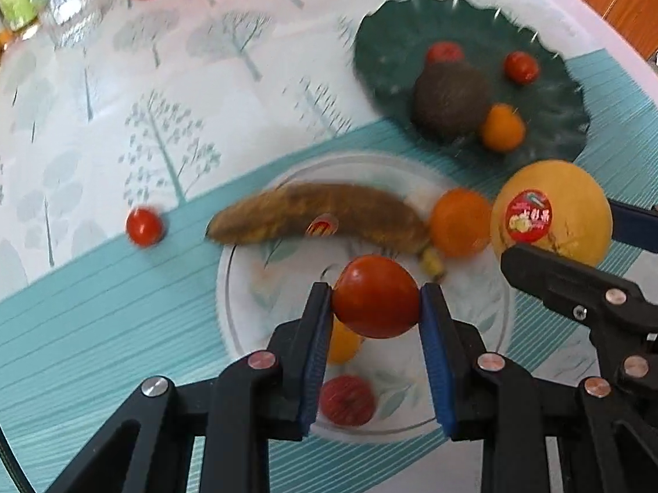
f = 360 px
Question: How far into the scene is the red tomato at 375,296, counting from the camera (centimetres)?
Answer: about 11.0 centimetres

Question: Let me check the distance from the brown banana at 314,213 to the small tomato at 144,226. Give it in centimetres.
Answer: about 11.6 centimetres

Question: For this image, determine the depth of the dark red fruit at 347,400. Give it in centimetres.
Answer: about 17.2 centimetres

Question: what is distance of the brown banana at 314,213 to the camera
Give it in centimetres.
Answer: about 21.4 centimetres

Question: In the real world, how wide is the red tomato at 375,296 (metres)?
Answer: about 0.029 metres

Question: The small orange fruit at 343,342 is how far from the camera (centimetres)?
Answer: about 18.8 centimetres

